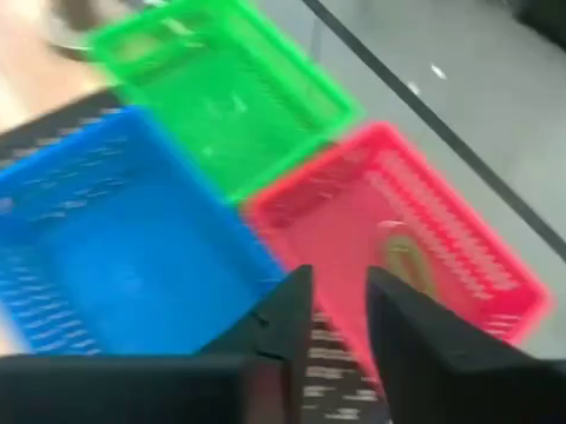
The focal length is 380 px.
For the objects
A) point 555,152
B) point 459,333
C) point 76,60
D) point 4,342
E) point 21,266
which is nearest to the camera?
point 459,333

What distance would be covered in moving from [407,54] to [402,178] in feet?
4.92

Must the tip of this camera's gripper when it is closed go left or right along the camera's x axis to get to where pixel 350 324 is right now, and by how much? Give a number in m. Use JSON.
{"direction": "right", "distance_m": 0.027}

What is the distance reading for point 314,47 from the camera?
154.7 centimetres

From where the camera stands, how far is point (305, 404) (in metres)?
0.23

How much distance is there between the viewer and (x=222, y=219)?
214 mm

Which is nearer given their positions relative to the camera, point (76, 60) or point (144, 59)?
point (144, 59)

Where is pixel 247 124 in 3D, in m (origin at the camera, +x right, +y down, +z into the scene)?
(-0.027, -0.069, 0.304)

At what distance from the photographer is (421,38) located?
160.3 cm

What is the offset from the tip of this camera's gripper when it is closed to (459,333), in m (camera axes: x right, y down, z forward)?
(0.012, 0.002, -0.044)

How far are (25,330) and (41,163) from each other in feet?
0.29

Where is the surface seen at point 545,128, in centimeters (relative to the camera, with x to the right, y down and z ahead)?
(107.0, -33.9, 147.1)

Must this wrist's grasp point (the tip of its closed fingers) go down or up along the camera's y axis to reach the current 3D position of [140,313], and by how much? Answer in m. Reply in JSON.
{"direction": "down", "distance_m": 0.043}

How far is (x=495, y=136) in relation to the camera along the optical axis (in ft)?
4.65

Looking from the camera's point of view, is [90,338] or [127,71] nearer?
[90,338]

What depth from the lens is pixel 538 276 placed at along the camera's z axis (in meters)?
1.29

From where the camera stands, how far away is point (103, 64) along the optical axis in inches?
10.05

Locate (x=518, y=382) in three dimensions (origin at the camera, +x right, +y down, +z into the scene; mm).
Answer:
(26, 19, 40)

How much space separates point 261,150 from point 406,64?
1.44 meters

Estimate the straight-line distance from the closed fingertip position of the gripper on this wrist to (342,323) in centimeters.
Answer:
14.4

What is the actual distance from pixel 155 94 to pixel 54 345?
0.19 metres

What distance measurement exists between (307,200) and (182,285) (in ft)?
0.32

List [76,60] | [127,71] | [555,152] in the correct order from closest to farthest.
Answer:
[127,71], [76,60], [555,152]

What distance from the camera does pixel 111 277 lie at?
0.813 feet

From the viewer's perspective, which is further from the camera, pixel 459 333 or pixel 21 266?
pixel 21 266

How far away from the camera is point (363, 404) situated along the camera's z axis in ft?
0.76

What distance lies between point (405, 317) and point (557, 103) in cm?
192.2
